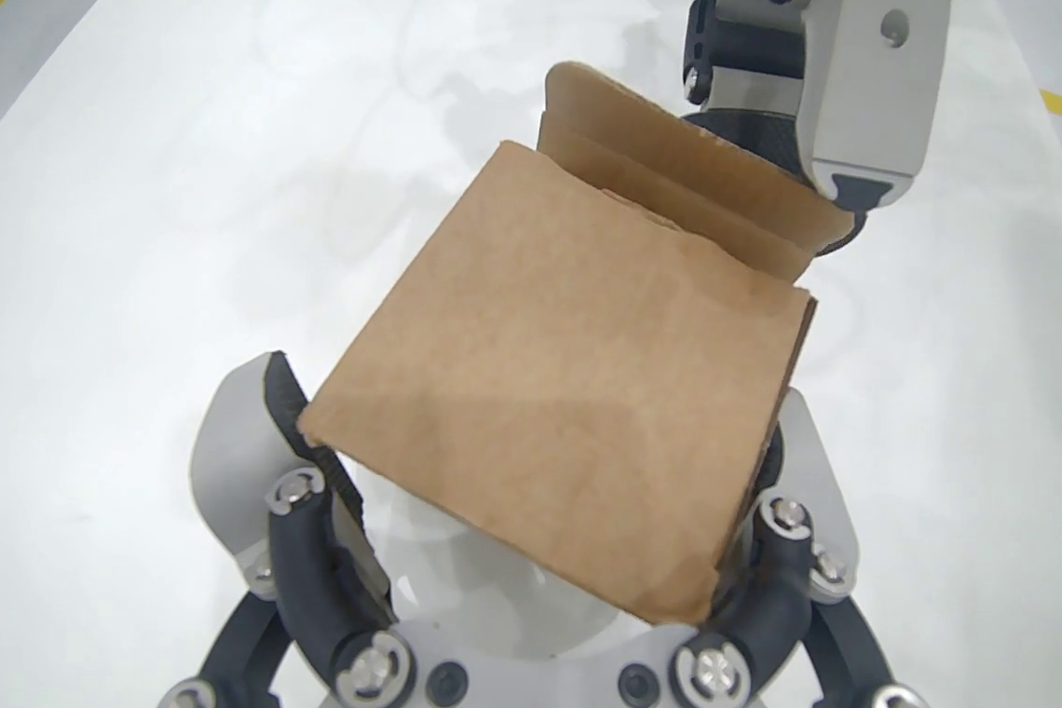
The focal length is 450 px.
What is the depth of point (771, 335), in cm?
9.9
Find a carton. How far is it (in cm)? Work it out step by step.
Pixel: (577, 404)
Edges: (493, 536), (713, 137)
Span in the image = sqrt((713 - 493)**2 + (536 - 137)**2) = 456 px
Physical span ~ 8.9 cm
Depth = focal length * physical span / span in the image = 450 * 8.9 / 456 = 8.8 cm
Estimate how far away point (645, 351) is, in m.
0.092
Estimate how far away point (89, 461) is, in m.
0.144
